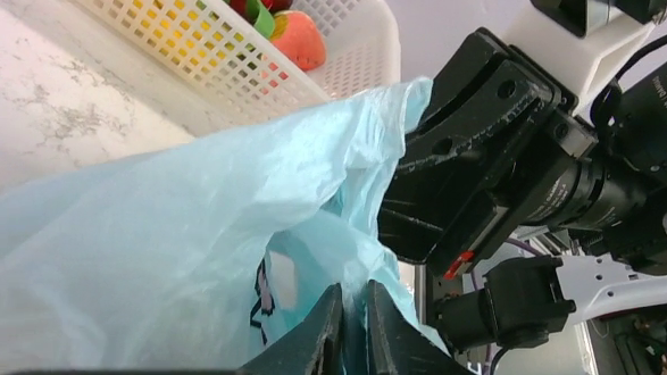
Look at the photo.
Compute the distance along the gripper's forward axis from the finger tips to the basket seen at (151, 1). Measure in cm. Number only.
24.5
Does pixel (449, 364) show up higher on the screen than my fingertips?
Nope
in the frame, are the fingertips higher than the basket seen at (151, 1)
Nope
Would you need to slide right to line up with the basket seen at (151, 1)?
Nope
